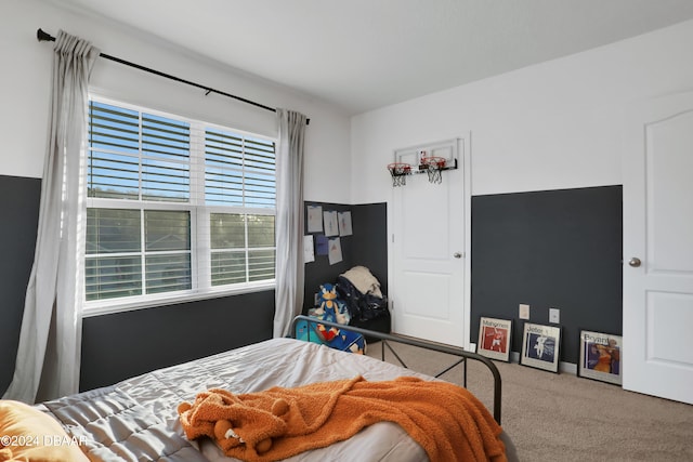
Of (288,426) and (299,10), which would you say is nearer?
(288,426)

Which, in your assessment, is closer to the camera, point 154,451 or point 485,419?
point 154,451

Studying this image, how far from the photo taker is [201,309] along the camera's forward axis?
298 centimetres

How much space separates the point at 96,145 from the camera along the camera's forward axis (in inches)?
96.9

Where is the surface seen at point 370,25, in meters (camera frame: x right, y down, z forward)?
(0.17, -1.46, 2.53)

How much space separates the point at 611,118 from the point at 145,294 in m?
3.86

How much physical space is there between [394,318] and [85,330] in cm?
290

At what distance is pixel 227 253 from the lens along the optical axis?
3217 millimetres

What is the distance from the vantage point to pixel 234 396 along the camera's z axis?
1.30 meters

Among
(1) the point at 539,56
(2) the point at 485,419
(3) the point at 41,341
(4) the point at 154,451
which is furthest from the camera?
(1) the point at 539,56

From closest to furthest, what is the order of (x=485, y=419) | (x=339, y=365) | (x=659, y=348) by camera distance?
(x=485, y=419), (x=339, y=365), (x=659, y=348)

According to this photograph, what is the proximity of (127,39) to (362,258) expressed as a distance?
10.0ft

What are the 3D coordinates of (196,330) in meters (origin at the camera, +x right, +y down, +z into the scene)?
(-1.23, 0.82, 2.94)

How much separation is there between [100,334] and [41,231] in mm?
775

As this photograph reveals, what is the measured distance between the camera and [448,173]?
12.1ft

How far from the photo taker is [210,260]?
10.1ft

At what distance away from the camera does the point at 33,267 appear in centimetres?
215

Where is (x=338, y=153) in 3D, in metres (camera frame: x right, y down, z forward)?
(-0.10, -0.94, 4.29)

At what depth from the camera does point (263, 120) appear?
3.46 meters

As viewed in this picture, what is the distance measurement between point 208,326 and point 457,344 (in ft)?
7.85

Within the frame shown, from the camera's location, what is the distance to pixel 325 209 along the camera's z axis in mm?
4070

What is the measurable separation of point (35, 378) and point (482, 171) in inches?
147

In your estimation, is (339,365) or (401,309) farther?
(401,309)
